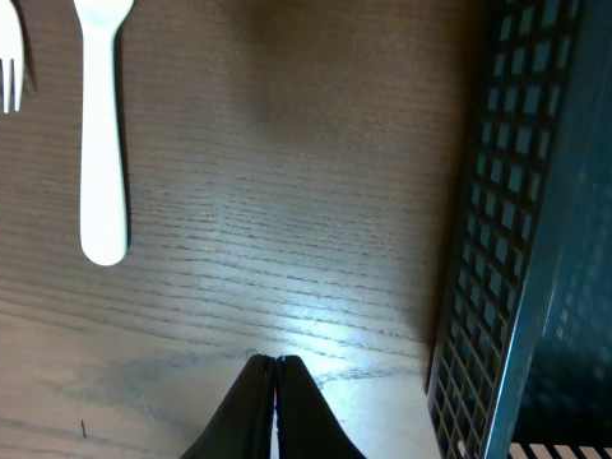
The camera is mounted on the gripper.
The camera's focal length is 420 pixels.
1. What is the distance between the camera and the spot at (3, 439)? Answer in a sentence.
The distance from the camera to the spot at (3, 439) is 23.2 cm.
2. What distance is there between the spot at (241, 68) and the spot at (149, 361)? Answer in a sentence.
The distance from the spot at (241, 68) to the spot at (149, 361) is 15.8 cm.
3. How far does the spot at (149, 361) lie from the point of view of this shot? Answer in a sentence.
The picture puts the spot at (149, 361) at a depth of 21.8 cm.
